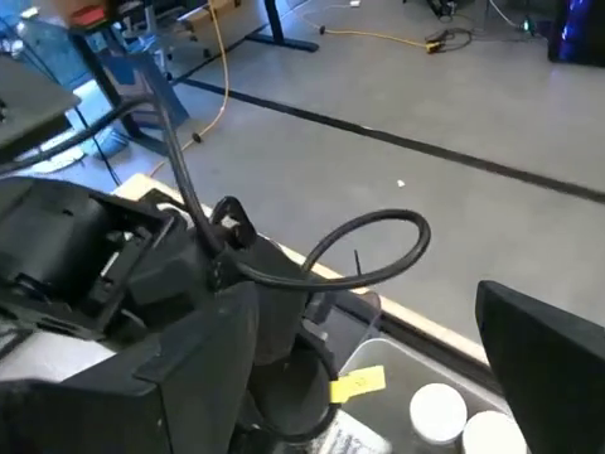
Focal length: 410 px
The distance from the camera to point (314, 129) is 2.36 metres.
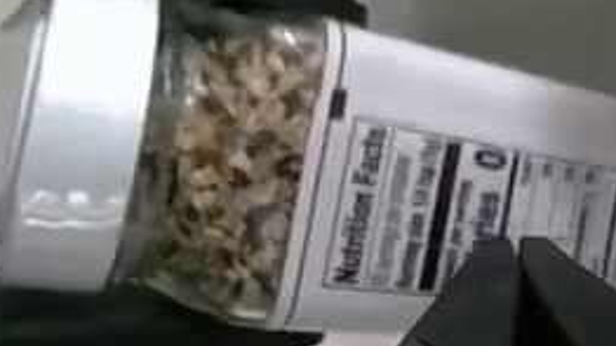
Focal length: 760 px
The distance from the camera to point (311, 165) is 0.11 metres.
